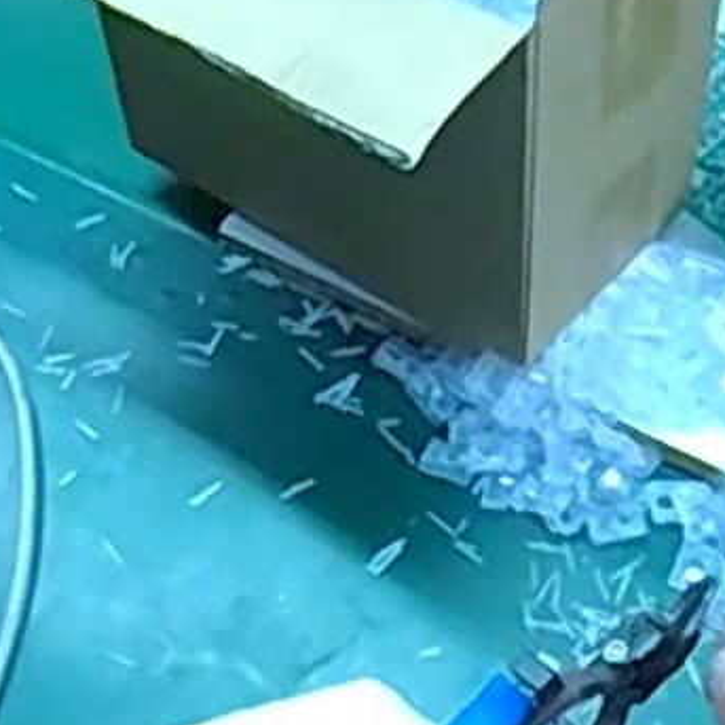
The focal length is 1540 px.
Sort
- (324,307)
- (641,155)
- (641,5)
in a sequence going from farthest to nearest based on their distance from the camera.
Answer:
(324,307) > (641,155) > (641,5)

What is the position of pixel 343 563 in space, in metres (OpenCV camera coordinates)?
(-0.007, 0.076, 0.591)

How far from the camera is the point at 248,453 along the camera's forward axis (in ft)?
2.04

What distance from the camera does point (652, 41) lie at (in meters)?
0.56

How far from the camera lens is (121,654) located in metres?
0.57

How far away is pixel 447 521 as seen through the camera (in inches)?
23.42

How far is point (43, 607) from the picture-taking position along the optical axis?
587 millimetres

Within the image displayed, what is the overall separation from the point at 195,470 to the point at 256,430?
0.098 ft

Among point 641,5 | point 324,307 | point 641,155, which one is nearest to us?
point 641,5

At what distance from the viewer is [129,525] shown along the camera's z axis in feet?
1.99

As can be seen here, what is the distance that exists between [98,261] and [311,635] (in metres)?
0.21

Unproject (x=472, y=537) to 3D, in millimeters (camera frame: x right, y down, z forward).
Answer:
(42, 66, 589)

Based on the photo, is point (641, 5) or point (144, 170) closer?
point (641, 5)

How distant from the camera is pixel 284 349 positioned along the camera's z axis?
0.65 m

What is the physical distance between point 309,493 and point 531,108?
0.607ft

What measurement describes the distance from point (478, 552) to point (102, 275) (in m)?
0.22

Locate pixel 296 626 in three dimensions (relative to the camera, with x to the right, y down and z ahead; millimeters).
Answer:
(-24, 97, 577)

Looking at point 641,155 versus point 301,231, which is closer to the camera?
point 641,155

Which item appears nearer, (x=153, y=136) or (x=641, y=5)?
(x=641, y=5)

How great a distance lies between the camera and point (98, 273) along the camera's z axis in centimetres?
68.7

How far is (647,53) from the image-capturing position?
1.843 ft

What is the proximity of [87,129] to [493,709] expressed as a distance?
40.4cm

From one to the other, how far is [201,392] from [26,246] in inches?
4.75
